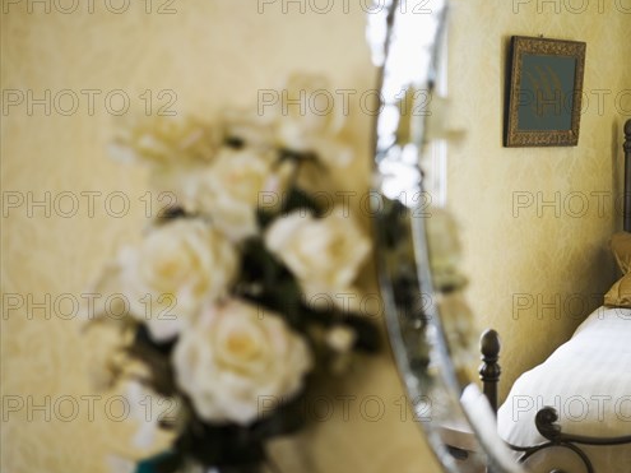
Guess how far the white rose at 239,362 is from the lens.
About 40.5 inches
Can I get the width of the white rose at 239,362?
About 3.7 inches
